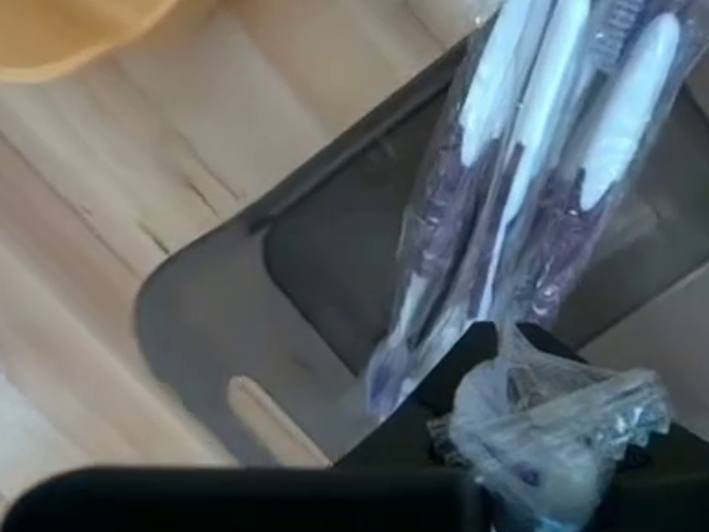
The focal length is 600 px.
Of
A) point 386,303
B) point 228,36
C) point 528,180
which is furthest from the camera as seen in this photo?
point 386,303

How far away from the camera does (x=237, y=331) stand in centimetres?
26.2

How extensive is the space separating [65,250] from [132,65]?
0.263ft

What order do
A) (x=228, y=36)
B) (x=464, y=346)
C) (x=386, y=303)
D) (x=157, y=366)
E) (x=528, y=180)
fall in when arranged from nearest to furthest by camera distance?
(x=464, y=346)
(x=528, y=180)
(x=228, y=36)
(x=386, y=303)
(x=157, y=366)

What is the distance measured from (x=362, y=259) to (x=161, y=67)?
10.5 cm

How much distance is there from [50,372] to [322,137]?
156mm

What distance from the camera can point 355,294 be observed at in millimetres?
250

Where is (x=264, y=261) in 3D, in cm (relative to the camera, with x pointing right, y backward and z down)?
(-3.5, -25.1, -0.2)

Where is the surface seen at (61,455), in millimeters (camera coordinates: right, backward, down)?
(-127, -290, 83)

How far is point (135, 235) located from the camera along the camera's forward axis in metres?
0.256

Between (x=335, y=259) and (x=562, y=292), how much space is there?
9.5cm

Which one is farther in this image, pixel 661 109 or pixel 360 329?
pixel 360 329

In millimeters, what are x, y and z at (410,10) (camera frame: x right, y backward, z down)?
(21, -216, -94)

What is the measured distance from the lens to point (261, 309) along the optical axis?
25.8 cm

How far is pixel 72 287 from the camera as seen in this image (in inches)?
10.47

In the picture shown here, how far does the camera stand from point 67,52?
17.3 cm

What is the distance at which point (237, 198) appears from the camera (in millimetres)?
246

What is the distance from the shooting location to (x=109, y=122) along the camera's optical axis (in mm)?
244

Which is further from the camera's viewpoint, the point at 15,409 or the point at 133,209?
the point at 15,409

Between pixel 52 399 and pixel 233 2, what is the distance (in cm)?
18.5

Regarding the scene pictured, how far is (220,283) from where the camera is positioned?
25.7cm

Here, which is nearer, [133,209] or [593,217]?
[593,217]

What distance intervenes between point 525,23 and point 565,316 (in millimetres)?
132
